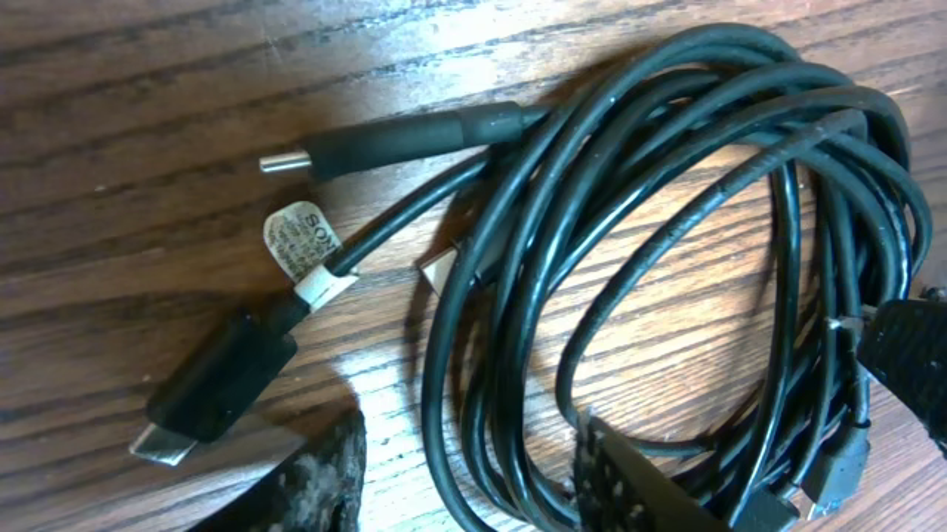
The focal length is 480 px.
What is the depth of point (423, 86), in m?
0.079
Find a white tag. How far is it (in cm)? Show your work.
Position in the image: (301, 238)
Edge pixels: (281, 209), (318, 265)
Size in the image = sqrt((318 - 281)^2 + (265 - 209)^2) = 67 px
Actual size ≈ 1.1 cm
Distance = focal length * actual size / size in the image = 480 * 1.1 / 67 = 7.9 cm
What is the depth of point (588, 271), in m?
0.105
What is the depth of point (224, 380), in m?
0.077
